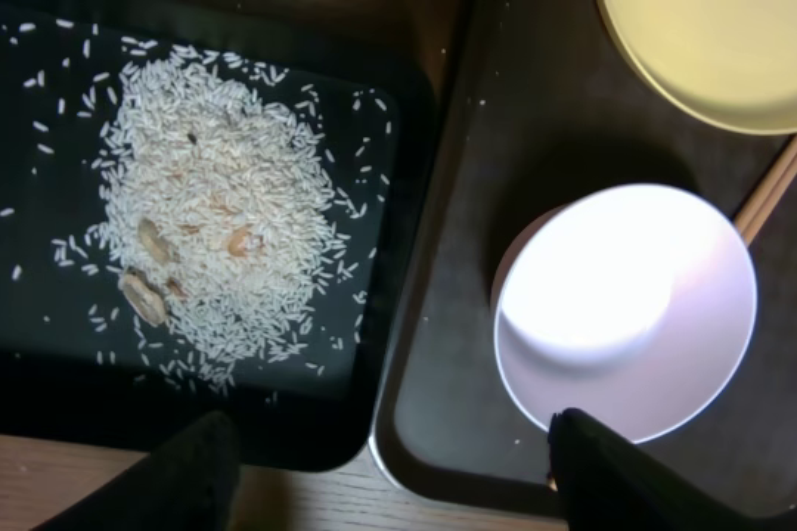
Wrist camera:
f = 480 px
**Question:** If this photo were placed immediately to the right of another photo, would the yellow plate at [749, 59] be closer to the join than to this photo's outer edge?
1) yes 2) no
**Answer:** 2)

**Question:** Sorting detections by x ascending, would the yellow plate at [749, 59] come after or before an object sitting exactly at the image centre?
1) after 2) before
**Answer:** 1)

